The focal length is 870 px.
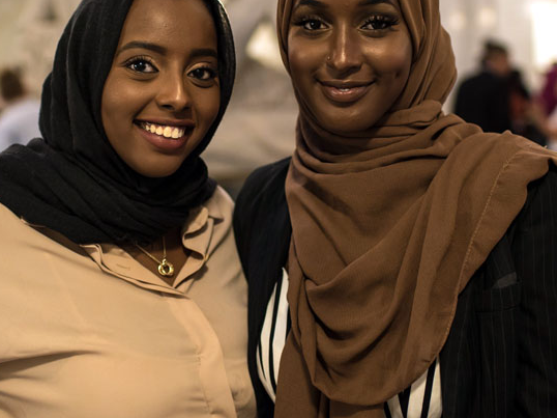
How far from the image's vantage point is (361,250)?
1.49m

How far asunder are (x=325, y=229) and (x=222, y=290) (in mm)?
278

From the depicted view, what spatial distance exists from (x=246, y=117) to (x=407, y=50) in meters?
2.34

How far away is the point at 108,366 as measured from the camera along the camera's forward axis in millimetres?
1438

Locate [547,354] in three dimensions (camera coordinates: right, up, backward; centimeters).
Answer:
(41, -22, -135)

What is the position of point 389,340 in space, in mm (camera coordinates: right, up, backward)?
(181, -214, -1429)

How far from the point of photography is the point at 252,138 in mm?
3752

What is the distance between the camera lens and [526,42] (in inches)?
604

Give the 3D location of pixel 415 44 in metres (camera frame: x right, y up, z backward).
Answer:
(0.24, 0.28, -1.48)

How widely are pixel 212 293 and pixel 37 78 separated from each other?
254 centimetres

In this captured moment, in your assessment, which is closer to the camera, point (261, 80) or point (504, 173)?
point (504, 173)

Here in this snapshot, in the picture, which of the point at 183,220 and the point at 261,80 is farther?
the point at 261,80

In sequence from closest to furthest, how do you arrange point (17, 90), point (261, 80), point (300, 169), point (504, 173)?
point (504, 173) < point (300, 169) < point (261, 80) < point (17, 90)

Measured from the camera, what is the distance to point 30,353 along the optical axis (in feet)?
4.60

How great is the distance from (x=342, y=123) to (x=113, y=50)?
1.36 ft

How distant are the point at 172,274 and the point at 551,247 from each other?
675 millimetres

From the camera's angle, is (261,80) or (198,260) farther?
(261,80)

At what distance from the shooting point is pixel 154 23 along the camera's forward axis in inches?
58.3

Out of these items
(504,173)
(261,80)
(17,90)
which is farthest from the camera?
(17,90)

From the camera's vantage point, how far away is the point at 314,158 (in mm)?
1600

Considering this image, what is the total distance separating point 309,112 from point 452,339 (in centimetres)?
48

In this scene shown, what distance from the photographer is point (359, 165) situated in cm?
150

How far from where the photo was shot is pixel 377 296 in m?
1.44
